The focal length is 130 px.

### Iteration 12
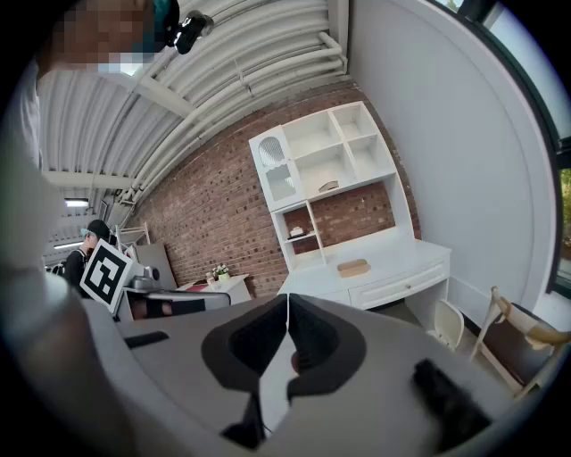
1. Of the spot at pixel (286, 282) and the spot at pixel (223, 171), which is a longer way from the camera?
The spot at pixel (223, 171)
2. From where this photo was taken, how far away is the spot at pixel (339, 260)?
0.964 meters

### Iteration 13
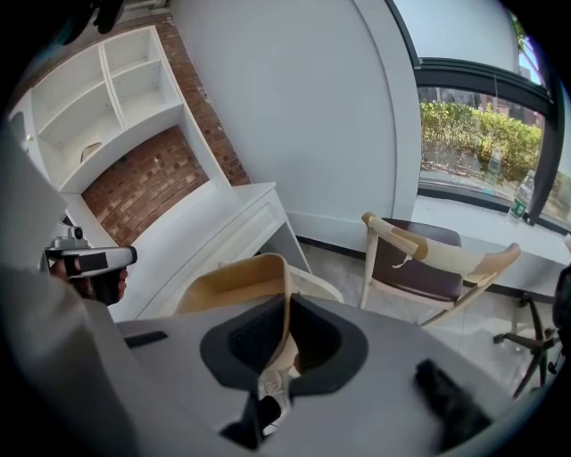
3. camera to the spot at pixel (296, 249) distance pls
0.684 meters
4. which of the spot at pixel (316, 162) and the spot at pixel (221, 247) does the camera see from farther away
The spot at pixel (316, 162)
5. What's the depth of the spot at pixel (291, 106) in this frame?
0.501 meters

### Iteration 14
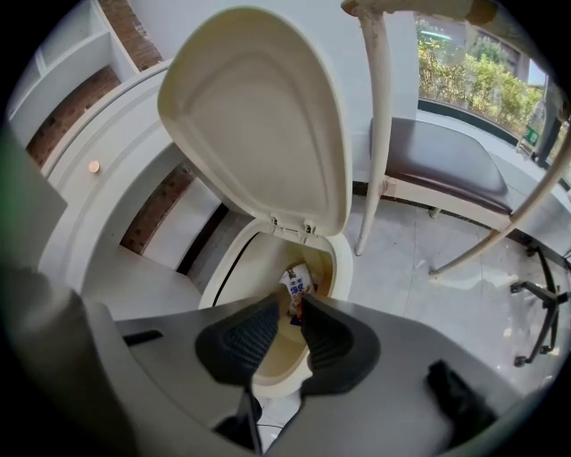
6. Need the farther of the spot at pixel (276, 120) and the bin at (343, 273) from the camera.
The bin at (343, 273)
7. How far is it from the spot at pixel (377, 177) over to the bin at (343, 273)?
0.189 meters
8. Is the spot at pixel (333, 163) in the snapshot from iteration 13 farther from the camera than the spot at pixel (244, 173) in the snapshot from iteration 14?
Yes
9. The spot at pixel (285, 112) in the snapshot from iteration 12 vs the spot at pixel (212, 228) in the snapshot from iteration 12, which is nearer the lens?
The spot at pixel (285, 112) in the snapshot from iteration 12
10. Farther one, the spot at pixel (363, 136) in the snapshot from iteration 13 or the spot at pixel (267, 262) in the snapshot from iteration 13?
The spot at pixel (363, 136) in the snapshot from iteration 13
